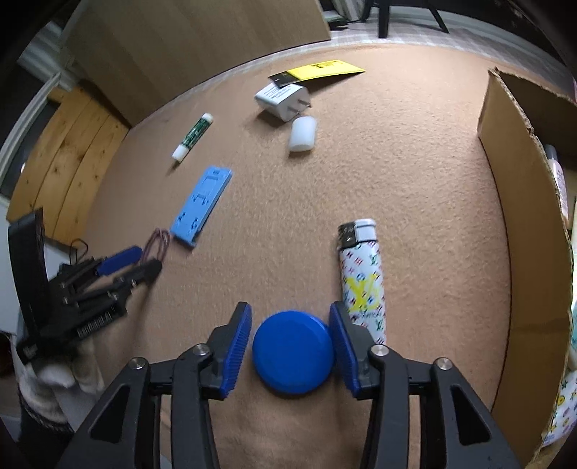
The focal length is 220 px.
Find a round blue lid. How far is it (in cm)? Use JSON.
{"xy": [293, 353], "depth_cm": 10.4}
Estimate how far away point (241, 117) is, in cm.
21.9
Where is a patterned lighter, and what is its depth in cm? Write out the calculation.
Pixel: (361, 277)
Edge pixels: (340, 284), (383, 280)
Apparent size = √((383 - 340)² + (284 - 280)²) = 43 px
Physical size ≈ 2.4 cm
Distance = focal length × physical size / apparent size = 220 × 2.4 / 43 = 12.3 cm
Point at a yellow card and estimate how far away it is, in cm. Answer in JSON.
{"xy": [324, 69], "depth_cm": 18.2}
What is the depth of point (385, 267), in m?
0.122
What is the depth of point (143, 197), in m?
0.262
